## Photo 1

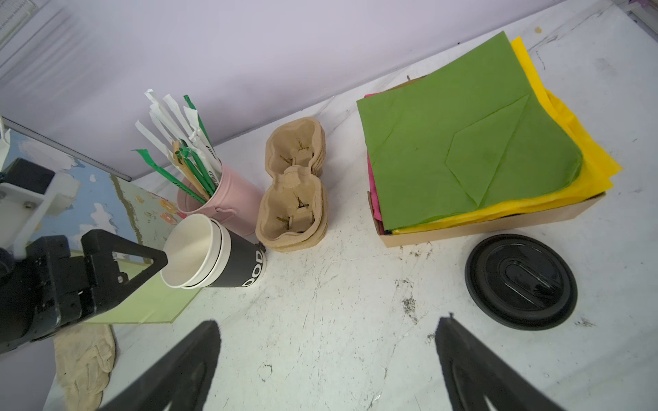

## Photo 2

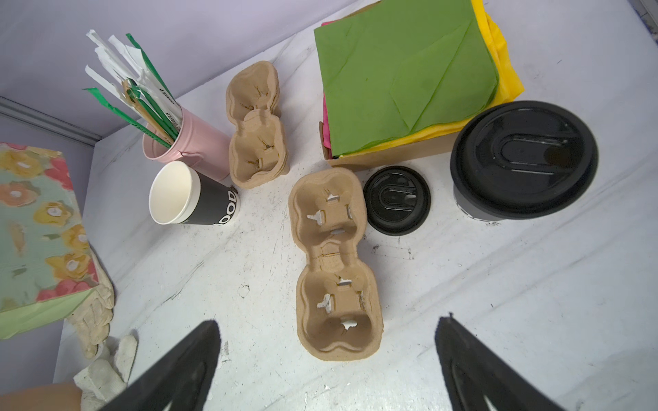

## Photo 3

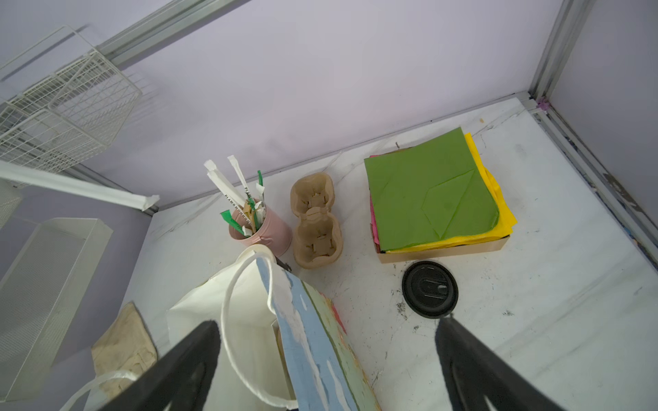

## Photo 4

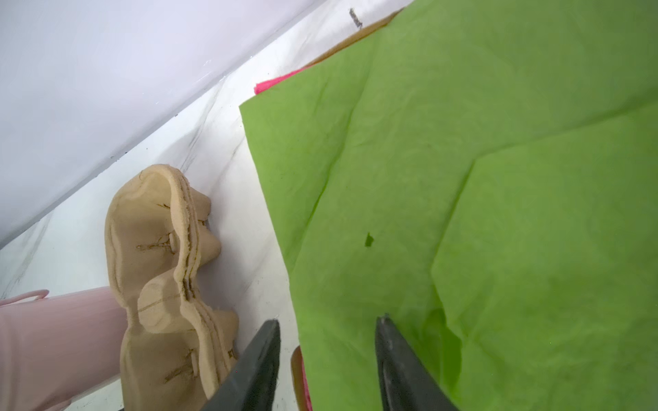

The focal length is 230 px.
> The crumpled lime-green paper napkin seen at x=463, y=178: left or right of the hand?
right
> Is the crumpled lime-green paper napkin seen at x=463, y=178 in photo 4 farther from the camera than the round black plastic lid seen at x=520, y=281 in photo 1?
no
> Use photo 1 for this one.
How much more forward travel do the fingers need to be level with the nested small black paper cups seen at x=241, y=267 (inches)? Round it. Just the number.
7
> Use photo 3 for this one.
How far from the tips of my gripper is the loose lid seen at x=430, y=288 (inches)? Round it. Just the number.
14
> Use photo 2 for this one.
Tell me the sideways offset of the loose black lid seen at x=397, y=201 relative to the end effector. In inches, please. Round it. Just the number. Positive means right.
+4
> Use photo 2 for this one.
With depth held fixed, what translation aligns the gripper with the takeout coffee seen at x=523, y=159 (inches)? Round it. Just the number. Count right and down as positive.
+6, -1
